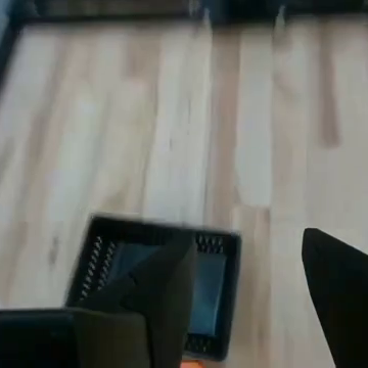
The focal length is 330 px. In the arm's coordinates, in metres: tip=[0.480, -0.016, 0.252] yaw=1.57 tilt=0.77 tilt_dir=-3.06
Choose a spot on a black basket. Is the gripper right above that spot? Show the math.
Black basket: at (211, 286)
Where the gripper would land: (248, 307)
Gap right in the picture ≈ -0.039 m
Gap up in the picture ≈ 0.020 m
Picture right, in the arm's axes = (cos(yaw), sin(yaw)) = (cos(1.57), sin(1.57)) = (0.001, 1.000)
Picture up, in the arm's axes = (-sin(yaw), cos(yaw)) = (-1.000, 0.001)
Move = gap right × picture right + gap up × picture up = -0.039 × (0.001, 1.000) + 0.020 × (-1.000, 0.001) = (-0.020, -0.039) m
Goal = tip + move = (0.480, -0.016) + (-0.020, -0.039) = (0.460, -0.055) m
Distance to move = √((-0.020)² + (-0.039)²) = 0.044 m
Lined up (within 0.02 m)? 0.044 ≥ 0.02, so no
